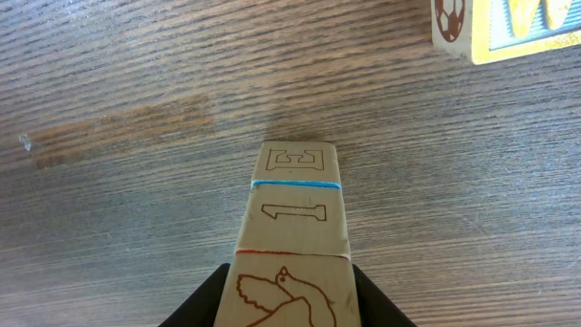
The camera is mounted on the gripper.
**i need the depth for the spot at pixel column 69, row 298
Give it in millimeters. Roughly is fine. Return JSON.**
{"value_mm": 193}

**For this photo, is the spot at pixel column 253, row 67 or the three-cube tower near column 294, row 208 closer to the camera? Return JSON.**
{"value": "three-cube tower near column 294, row 208"}

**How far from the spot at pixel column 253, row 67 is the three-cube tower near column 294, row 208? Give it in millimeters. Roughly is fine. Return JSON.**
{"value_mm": 55}

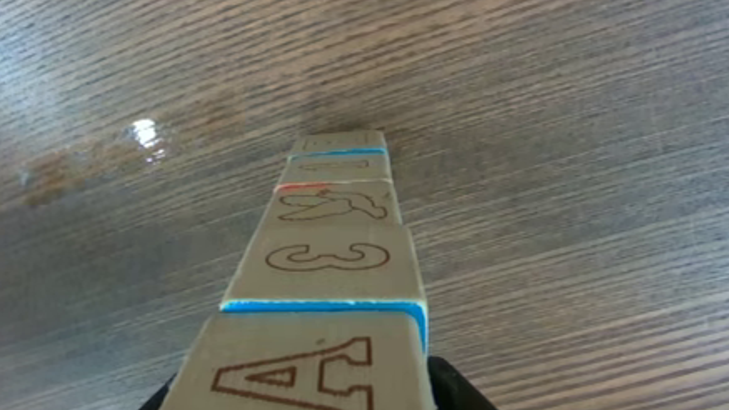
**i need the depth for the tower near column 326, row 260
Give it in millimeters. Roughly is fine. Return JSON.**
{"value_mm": 88}

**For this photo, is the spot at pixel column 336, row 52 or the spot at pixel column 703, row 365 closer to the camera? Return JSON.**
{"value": "spot at pixel column 336, row 52"}

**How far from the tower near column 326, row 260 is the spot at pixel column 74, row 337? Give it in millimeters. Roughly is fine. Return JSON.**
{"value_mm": 178}

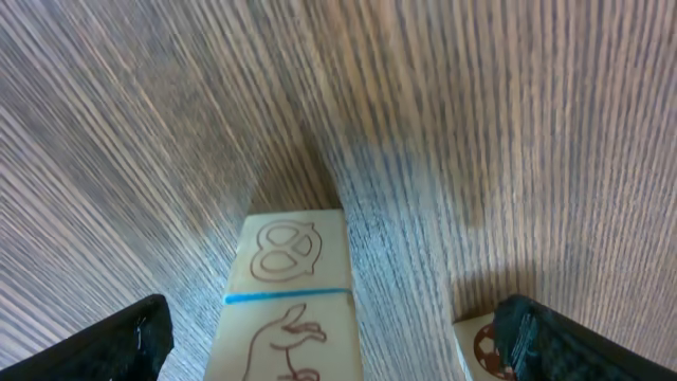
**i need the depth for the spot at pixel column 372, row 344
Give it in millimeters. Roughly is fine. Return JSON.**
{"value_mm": 140}

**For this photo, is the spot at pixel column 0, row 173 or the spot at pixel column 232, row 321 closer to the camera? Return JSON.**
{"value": "spot at pixel column 232, row 321"}

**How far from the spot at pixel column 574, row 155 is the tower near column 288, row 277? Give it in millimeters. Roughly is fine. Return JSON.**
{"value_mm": 85}

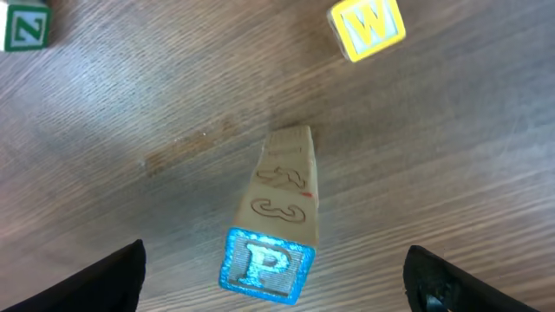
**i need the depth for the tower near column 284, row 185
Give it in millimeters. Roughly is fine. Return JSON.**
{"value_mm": 124}

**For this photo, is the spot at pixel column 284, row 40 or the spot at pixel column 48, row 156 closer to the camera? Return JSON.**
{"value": "spot at pixel column 284, row 40"}

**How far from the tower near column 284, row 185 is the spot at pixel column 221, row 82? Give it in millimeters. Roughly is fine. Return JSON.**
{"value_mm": 102}

